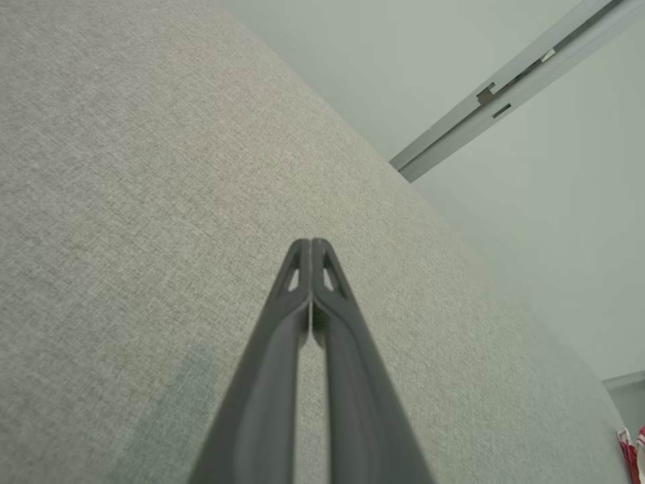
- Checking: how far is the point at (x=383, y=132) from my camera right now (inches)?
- 26.7 inches
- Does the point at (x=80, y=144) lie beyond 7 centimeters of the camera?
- Yes
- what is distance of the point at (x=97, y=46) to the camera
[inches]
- 7.3 inches
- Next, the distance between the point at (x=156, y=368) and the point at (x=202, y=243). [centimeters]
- 6.4 centimeters
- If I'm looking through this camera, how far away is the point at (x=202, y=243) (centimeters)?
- 16.8 centimeters
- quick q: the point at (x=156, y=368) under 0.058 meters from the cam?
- No
